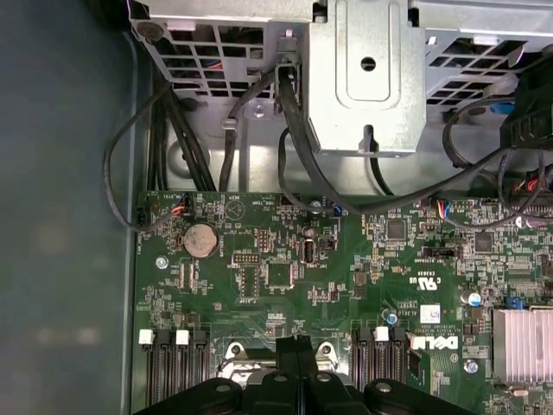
How far back from the lens is point (307, 386) in meters? -> Looks like 0.107 meters.
depth from camera for point (437, 93)
In meters, please. -> The depth is 0.211 meters.
Point (518, 41) or point (392, 362), farther from camera? -> Point (392, 362) is more distant.
